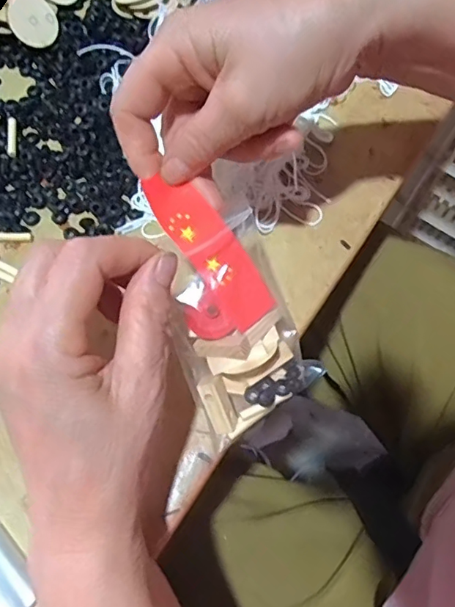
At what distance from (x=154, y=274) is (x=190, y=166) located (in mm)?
61

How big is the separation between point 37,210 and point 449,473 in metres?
0.350

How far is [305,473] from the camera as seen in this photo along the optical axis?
0.989 meters

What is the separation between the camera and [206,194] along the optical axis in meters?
0.263

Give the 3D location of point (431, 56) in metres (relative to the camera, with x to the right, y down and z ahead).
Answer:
(0.091, -0.110, 0.230)

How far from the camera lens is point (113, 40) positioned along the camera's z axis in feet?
1.214

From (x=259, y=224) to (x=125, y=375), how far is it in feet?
0.513

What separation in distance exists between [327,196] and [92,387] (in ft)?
0.685

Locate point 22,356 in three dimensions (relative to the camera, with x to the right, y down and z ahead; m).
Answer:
(-0.077, 0.020, 0.196)

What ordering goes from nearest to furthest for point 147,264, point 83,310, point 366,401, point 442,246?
point 83,310 < point 147,264 < point 366,401 < point 442,246

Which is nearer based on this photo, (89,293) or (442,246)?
(89,293)

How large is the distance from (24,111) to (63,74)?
0.039 metres

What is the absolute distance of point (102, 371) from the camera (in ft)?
0.706

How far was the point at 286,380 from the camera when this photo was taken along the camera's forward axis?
28.3 centimetres

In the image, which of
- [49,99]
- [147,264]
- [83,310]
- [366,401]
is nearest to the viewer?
[83,310]

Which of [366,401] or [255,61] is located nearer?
[255,61]

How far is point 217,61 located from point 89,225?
0.150 m

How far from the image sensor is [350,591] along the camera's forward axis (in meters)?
0.390

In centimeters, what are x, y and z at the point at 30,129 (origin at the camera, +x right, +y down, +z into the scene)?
(-13.7, -12.1, 36.1)

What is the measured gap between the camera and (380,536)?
43.9 centimetres

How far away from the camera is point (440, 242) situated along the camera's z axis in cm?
72.9

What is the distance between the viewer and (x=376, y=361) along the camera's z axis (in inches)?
17.94

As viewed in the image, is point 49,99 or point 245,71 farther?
point 49,99
